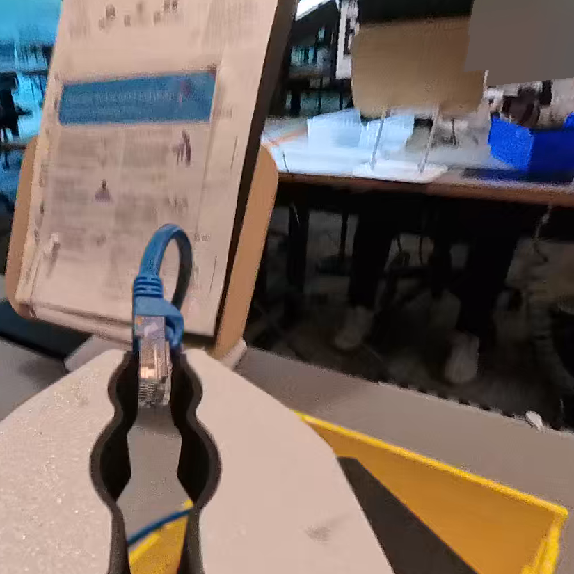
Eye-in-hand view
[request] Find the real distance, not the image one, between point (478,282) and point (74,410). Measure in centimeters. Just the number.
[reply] 215.4
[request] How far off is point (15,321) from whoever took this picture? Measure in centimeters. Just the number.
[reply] 84.8
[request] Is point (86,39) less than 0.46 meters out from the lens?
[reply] No.
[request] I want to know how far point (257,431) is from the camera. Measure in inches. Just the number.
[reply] 3.9
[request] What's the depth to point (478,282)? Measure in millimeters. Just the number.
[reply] 2151
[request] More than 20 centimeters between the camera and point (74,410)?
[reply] No.
